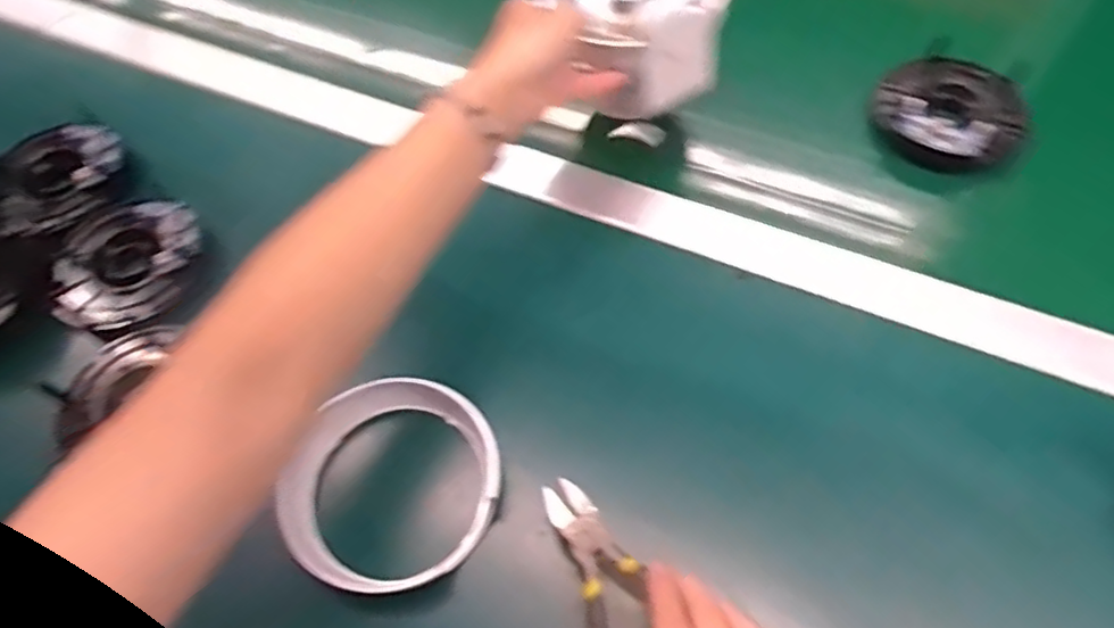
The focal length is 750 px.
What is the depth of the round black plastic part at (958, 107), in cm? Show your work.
Edge pixels: (882, 77), (1018, 151)
Real size ≈ 11.4 cm
Size in pixels = √((1018 - 882)² + (151 - 77)²) = 155 px
Depth = focal length × real size / size in pixels = 750 × 11.4 / 155 = 55.2 cm
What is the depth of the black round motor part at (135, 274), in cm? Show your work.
Edge pixels: (51, 266), (191, 266)
Real size ≈ 9.7 cm
Size in pixels = 191 - 51 = 140 px
Depth = focal length × real size / size in pixels = 750 × 9.7 / 140 = 52.0 cm
